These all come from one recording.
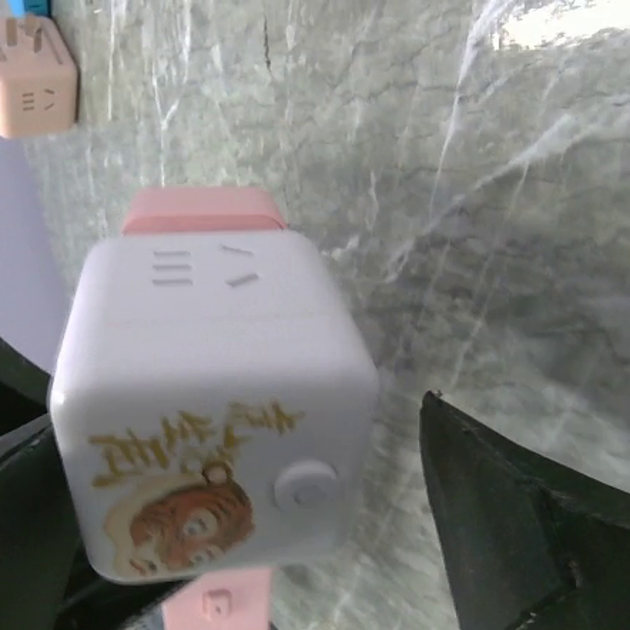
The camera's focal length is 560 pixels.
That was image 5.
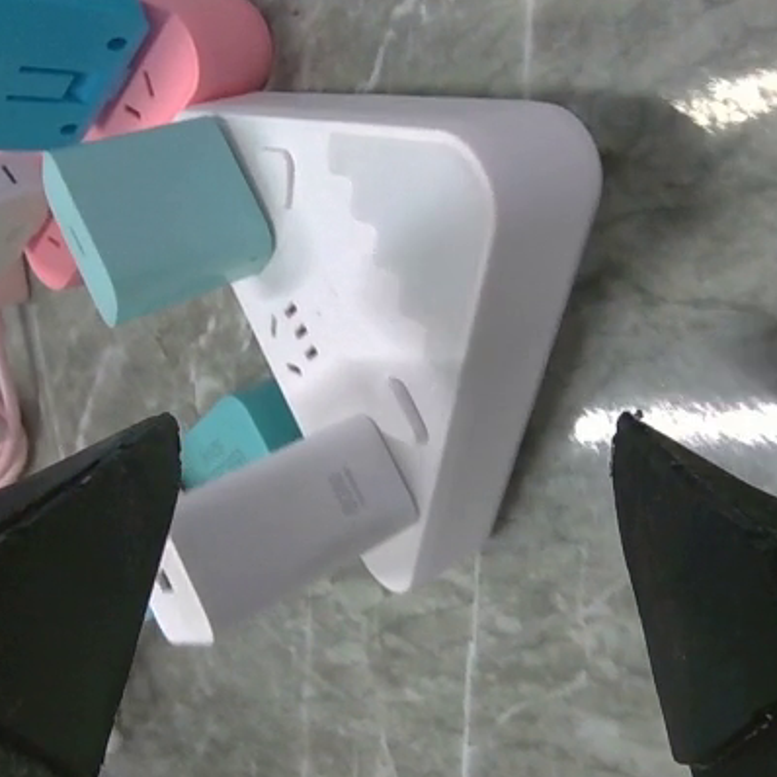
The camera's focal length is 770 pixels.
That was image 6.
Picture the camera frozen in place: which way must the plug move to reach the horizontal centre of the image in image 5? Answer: right
